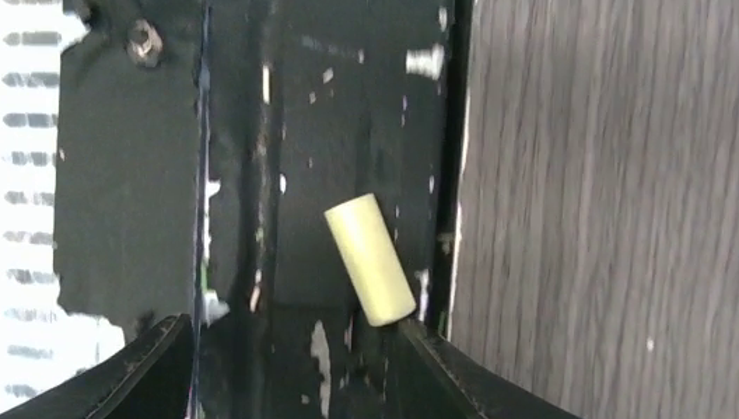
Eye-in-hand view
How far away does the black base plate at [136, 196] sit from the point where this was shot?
155 mm.
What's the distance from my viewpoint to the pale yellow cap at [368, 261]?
148 mm.
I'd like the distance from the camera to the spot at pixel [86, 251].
157 mm.
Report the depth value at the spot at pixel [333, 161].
153 mm.
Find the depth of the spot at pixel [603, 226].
149 mm.
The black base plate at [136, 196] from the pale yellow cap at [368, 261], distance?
64 mm.
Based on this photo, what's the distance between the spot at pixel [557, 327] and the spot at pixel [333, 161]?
68 mm.
